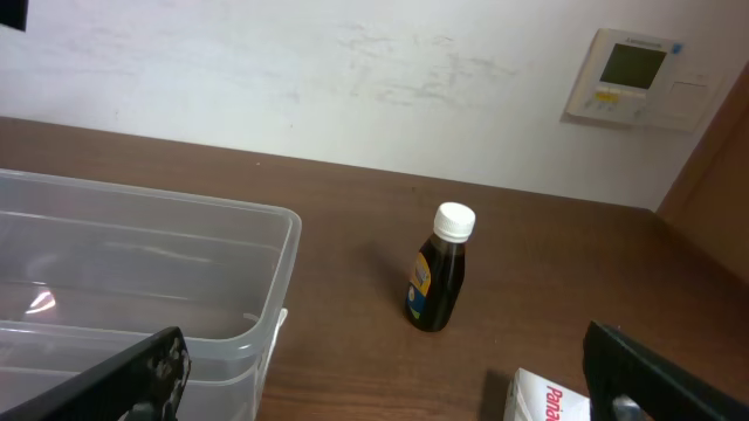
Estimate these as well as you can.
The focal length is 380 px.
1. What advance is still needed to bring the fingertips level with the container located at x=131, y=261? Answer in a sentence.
Projected onto the approach axis, the distance from the fingertips to the container located at x=131, y=261 comes to 17.9 centimetres.
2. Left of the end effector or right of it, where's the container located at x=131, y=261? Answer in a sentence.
Compared with the jaws, the container located at x=131, y=261 is off to the left.
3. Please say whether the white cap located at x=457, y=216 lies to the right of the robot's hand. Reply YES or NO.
YES
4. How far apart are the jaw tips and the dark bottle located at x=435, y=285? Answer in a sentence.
Measured from the fingertips, the dark bottle located at x=435, y=285 is 22.6 centimetres away.
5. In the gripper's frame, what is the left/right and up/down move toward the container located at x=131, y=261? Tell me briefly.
Move the gripper 18.9 centimetres left and 8.9 centimetres down.
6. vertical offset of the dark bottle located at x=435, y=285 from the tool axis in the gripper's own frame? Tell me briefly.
It's 11.6 centimetres down in the gripper's frame.
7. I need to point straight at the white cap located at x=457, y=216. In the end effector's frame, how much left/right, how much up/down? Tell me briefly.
The gripper should go 6.5 centimetres right and 5.6 centimetres down.
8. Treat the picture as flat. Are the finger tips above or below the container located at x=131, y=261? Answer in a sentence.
The finger tips appear below the container located at x=131, y=261 in the picture.
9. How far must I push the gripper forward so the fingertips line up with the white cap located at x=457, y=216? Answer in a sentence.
The forward distance from the fingertips along the tool axis to the white cap located at x=457, y=216 is 19.4 centimetres.
